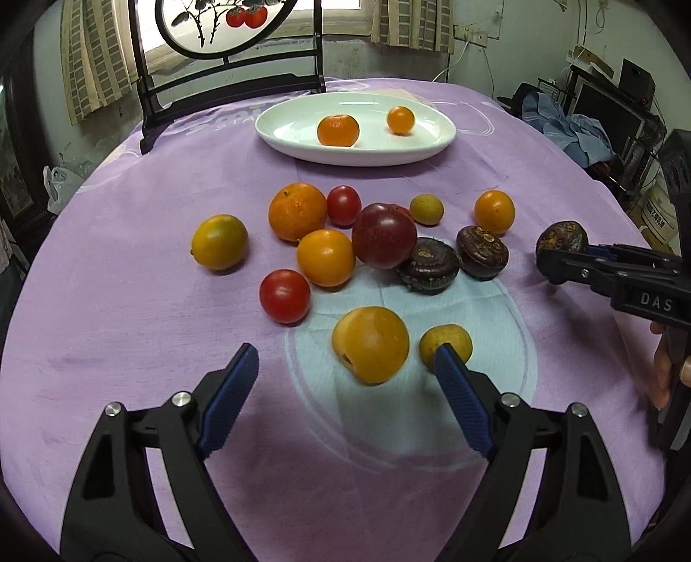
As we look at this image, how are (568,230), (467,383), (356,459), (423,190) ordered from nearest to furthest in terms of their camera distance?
(467,383) < (356,459) < (568,230) < (423,190)

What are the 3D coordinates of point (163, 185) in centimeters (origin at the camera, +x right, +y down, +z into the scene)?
(-21.5, -10.5, 24.9)

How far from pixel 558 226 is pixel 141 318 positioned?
0.299 meters

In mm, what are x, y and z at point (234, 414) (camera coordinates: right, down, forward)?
(-41, 52, 83)

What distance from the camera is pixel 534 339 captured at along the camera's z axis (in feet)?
0.462

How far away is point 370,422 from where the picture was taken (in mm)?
116

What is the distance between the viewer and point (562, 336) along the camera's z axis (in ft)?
0.454

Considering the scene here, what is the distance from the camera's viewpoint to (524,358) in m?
0.133

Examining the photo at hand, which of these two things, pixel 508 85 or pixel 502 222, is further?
pixel 508 85

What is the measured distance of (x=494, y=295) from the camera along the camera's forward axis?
164 millimetres

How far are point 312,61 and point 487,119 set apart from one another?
80.8 cm

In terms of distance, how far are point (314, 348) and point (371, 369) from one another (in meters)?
0.040

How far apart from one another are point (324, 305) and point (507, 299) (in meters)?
0.126

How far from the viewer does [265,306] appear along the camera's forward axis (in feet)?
0.463

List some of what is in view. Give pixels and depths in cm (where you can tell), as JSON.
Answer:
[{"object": "small yellow fruit", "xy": [445, 343]}, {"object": "white oval plate", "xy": [302, 143]}, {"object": "dark red plum", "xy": [384, 235], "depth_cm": 13.8}, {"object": "orange-yellow fruit", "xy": [371, 344], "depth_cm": 11.4}]

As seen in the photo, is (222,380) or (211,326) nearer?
(222,380)

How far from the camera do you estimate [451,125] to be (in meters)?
0.282

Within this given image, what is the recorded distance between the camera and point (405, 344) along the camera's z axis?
12.1 cm
